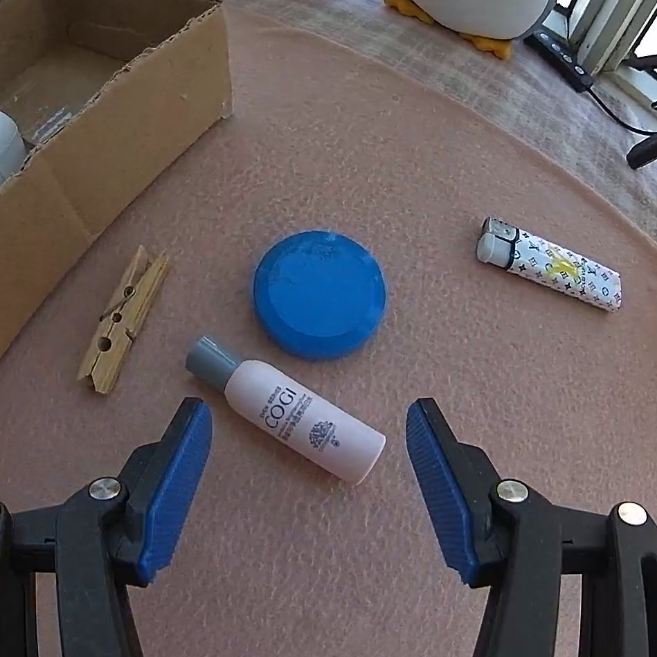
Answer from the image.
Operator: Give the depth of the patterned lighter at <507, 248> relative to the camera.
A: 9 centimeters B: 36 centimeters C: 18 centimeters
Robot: C
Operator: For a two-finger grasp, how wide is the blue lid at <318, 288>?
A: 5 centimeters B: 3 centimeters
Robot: A
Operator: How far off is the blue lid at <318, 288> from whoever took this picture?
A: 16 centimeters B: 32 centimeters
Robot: A
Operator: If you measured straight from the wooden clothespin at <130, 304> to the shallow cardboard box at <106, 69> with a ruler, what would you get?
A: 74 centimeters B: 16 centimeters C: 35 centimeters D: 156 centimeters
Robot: B
